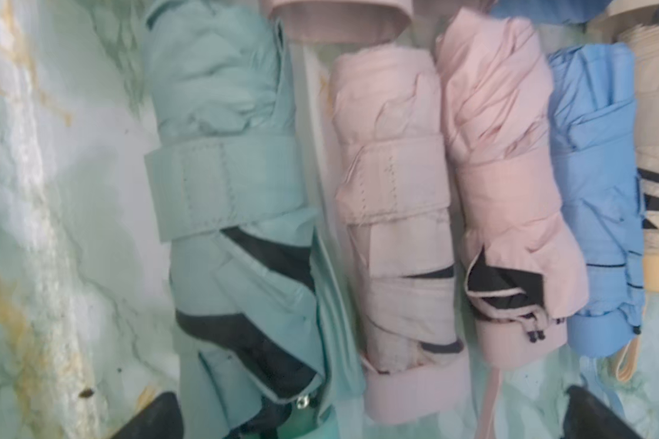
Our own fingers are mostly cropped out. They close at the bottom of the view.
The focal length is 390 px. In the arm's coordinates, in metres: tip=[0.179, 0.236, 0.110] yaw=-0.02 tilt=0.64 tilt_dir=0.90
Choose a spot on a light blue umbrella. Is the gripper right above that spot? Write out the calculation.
Light blue umbrella: at (264, 338)
Spot straight below the gripper: (301, 344)
Error right in the image ≈ -0.013 m
Error up in the image ≈ 0.005 m
Image right, in the arm's axes = (cos(yaw), sin(yaw)) = (cos(-0.02), sin(-0.02)) = (1.000, -0.020)
Image up, in the arm's axes = (-sin(yaw), cos(yaw)) = (0.020, 1.000)
Move = error right × image right + error up × image up = -0.013 × (1.000, -0.020) + 0.005 × (0.020, 1.000) = (-0.013, 0.005) m
Target = tip + move = (0.179, 0.236) + (-0.013, 0.005) = (0.166, 0.241) m
Length of the move = √((-0.013)² + 0.005²) = 0.014 m
Lined up (within 0.02 m)? 0.014 < 0.02, so yes
